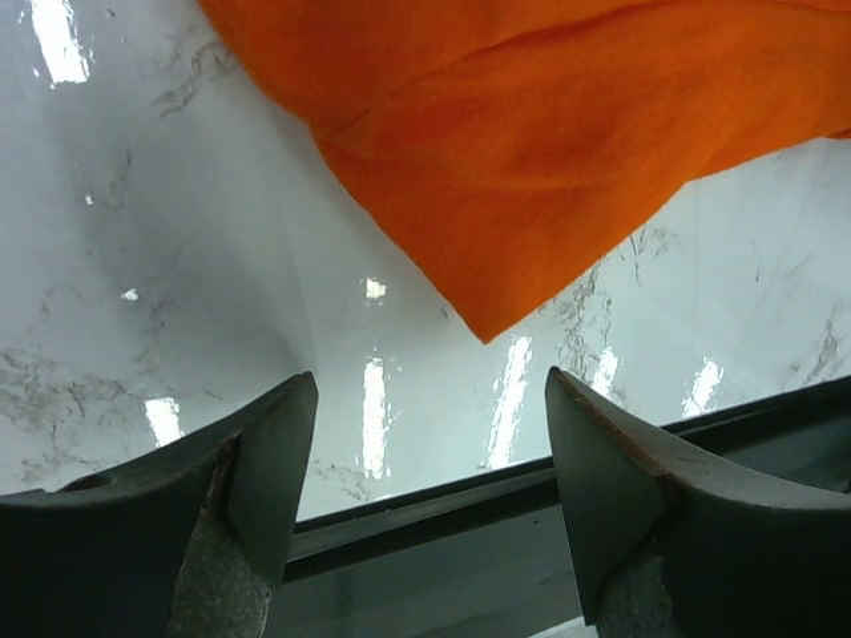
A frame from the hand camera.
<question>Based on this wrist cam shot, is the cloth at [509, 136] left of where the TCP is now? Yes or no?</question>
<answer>no</answer>
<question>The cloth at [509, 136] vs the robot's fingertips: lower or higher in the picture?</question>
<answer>higher</answer>
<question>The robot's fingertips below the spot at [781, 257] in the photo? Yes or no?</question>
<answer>yes</answer>
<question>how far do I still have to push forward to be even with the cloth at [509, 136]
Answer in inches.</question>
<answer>about 1.1 inches</answer>
